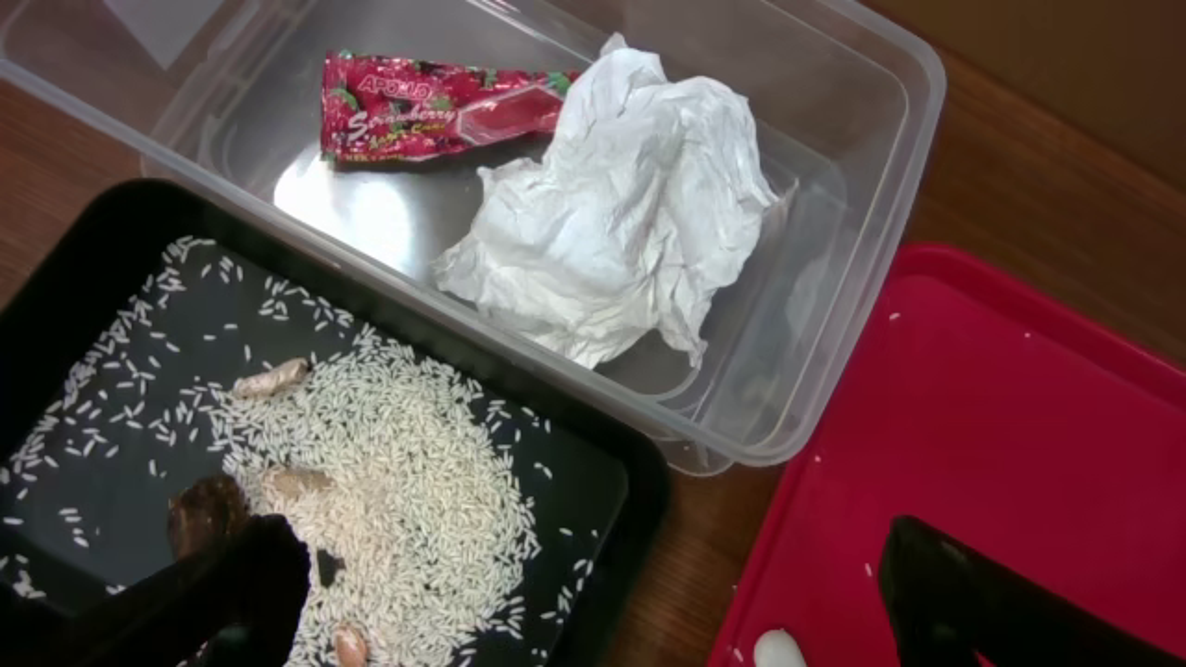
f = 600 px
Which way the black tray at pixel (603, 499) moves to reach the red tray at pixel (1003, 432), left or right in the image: right.
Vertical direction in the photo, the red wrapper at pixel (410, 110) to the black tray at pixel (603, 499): down.
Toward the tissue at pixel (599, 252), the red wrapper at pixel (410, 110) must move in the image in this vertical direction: down.
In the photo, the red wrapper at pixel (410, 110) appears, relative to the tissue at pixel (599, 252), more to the left.
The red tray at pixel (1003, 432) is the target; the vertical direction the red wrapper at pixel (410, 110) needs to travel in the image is down.
